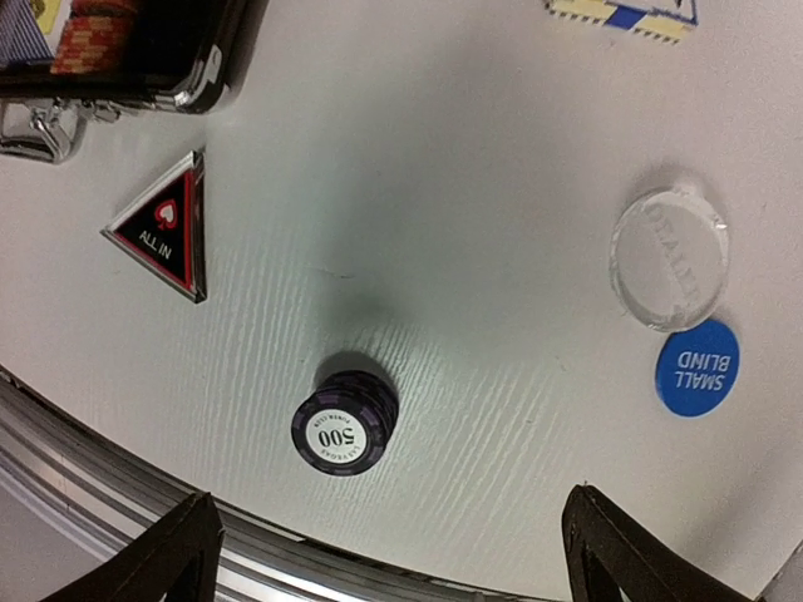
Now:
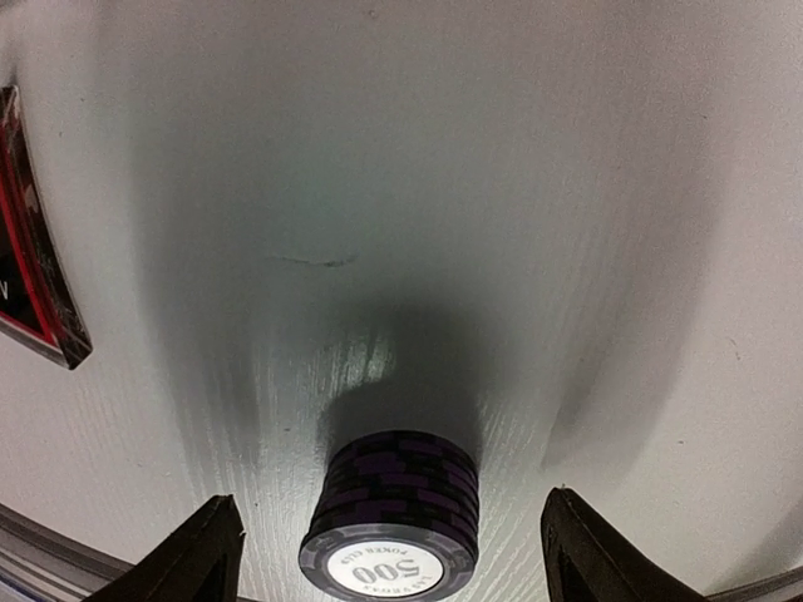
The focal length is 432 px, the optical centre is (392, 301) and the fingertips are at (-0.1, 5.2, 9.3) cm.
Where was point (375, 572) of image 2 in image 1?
[330, 437]
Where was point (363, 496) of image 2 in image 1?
[334, 387]
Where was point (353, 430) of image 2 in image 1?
[337, 367]
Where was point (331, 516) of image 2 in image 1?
[316, 395]
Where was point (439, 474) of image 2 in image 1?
[374, 389]
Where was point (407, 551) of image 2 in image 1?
[349, 420]
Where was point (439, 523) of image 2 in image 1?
[368, 406]
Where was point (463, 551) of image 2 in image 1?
[378, 426]
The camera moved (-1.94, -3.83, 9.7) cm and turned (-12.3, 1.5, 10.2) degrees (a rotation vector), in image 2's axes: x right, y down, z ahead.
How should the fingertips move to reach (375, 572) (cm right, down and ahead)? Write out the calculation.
Match in image 1: (330, 437)
Lens distortion: too large to triangulate
Estimated depth ≈ 8.4 cm
Right of the camera ≈ -0.4 cm
Down from the camera ≈ 6.1 cm
Offset = (right, down, depth) - fingertips = (-0.4, 6.1, 8.4) - (-0.1, 5.2, 9.3) = (-0.3, 0.9, -0.9) cm
Between the fingers? yes
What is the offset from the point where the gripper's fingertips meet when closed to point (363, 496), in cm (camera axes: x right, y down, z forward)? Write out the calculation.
Match in image 1: (334, 387)
Lens distortion: small
Without the rotation = (334, 387) rotated by (12.3, -1.5, -10.2) degrees = (332, 303)
Shift in y = 303 - 496 = -193 px
Pixels from centre = 303 - 301 = 2 px
Depth = (focal length · move down - pixels from centre · move ahead) / shift = (432 · (-3.83) - 2 · 9.7) / (-193) = (-1654.56 - 19.4) / (-193) = -1673.96 / (-193) = 8.7 cm
Right of the camera ≈ -0.6 cm
Down from the camera ≈ 4.2 cm
Offset = (right, down, depth) - fingertips = (-0.6, 4.2, 8.7) - (-0.1, 5.2, 9.3) = (-0.5, -1.0, -0.6) cm
Between the fingers? maybe
